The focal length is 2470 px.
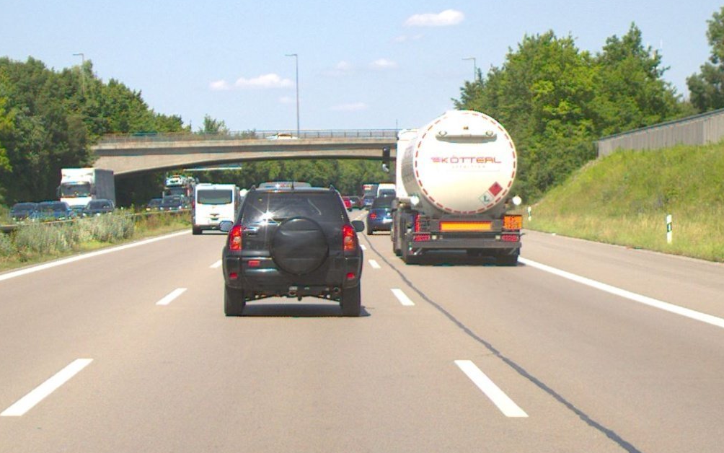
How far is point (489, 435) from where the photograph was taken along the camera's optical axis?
15792 millimetres

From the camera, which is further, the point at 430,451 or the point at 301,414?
the point at 301,414

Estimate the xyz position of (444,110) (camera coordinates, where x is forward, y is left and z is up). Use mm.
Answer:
(53431, -1778, 2481)

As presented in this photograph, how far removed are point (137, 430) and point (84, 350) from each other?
8.03 m

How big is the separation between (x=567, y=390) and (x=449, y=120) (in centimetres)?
3332

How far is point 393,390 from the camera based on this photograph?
1925 cm

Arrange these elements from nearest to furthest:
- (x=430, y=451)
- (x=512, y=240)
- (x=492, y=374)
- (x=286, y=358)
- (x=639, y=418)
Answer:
(x=430, y=451) → (x=639, y=418) → (x=492, y=374) → (x=286, y=358) → (x=512, y=240)

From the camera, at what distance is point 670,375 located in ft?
70.0

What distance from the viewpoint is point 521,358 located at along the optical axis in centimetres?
2326

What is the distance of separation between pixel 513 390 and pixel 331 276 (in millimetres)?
10598

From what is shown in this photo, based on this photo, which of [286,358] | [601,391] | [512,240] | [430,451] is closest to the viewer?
[430,451]

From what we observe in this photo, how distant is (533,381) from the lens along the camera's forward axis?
20.5 m

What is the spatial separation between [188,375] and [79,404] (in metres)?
2.89

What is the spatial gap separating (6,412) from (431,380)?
4476 millimetres

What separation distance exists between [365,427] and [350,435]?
62cm

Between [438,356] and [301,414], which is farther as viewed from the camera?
[438,356]

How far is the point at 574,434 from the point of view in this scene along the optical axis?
52.5ft

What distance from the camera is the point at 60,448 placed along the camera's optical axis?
14819mm

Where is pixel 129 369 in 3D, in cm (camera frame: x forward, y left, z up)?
(2160, 203, -125)

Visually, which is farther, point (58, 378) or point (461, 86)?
point (461, 86)

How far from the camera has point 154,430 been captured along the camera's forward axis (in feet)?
52.6

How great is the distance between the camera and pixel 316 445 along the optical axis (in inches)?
594

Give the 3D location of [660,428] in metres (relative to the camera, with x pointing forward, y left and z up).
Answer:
(16.52, -1.99, -1.34)
